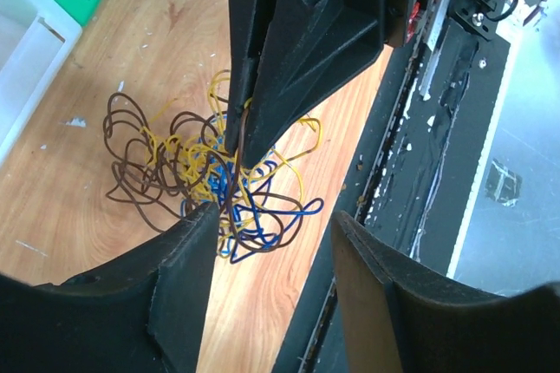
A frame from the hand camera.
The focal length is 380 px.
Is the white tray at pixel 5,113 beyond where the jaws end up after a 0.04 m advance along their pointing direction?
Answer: yes
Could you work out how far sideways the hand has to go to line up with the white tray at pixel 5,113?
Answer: 6.5 in to the left
